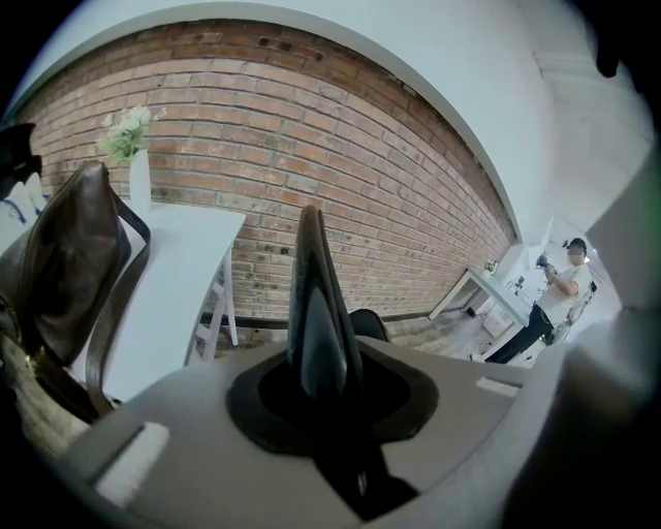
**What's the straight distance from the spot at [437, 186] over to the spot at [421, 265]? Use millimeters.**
approx. 547 millimeters

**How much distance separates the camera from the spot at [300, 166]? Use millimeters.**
approx. 498 millimeters

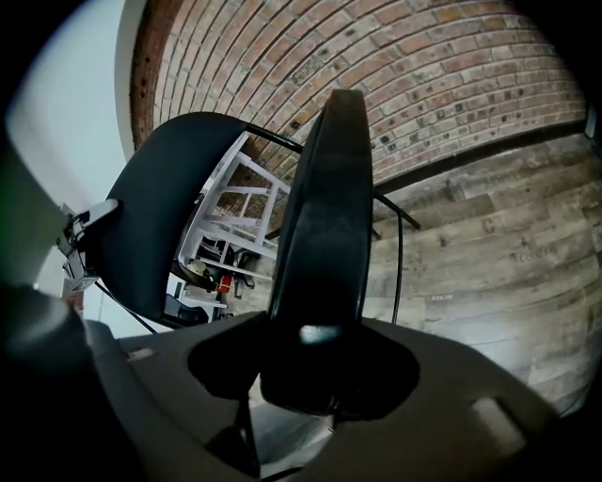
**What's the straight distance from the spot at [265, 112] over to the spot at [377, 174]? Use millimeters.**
approx. 608 millimeters

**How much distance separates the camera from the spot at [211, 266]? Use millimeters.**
approx. 1246 millimeters

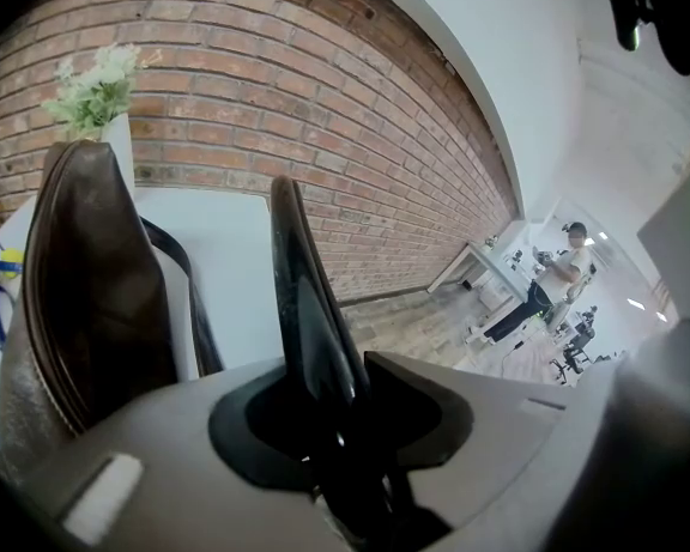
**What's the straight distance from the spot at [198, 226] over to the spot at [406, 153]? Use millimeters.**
approx. 728 millimeters

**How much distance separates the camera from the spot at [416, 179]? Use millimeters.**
approx. 723 millimeters

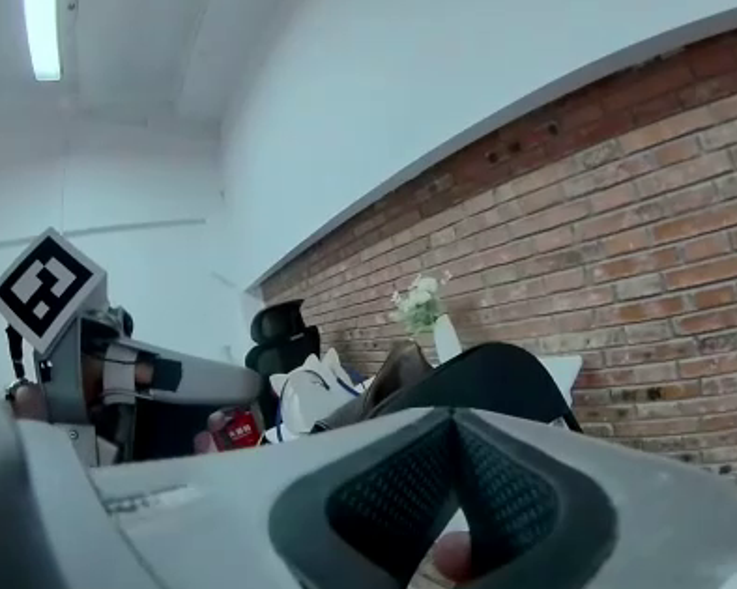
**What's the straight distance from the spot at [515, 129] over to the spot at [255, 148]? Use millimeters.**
approx. 1715 millimeters

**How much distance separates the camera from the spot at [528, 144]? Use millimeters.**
approx. 613 millimeters

